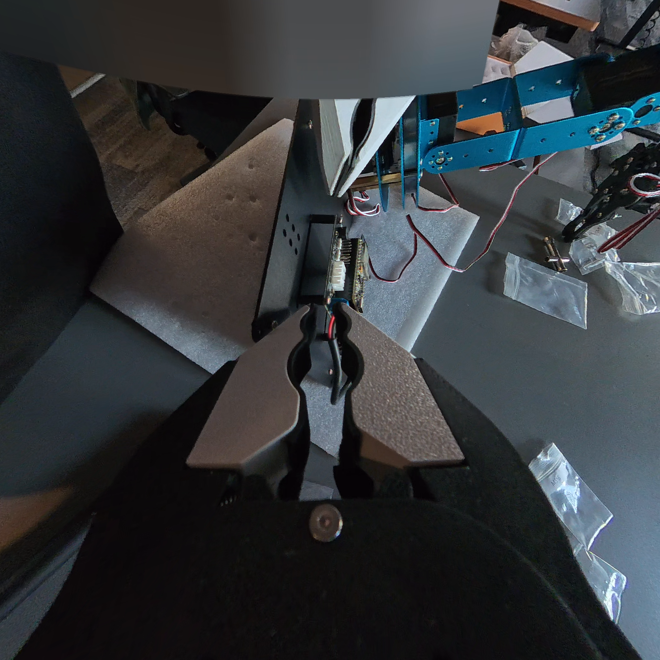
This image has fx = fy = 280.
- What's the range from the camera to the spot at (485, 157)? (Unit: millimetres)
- ~215 millimetres
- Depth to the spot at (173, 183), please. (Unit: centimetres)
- ~165.7 centimetres
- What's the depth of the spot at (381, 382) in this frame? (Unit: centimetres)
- ~8.6 centimetres
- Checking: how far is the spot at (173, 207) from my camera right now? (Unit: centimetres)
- ~27.2 centimetres
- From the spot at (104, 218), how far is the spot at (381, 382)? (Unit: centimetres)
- ~29.0 centimetres
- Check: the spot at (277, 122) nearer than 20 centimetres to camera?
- no
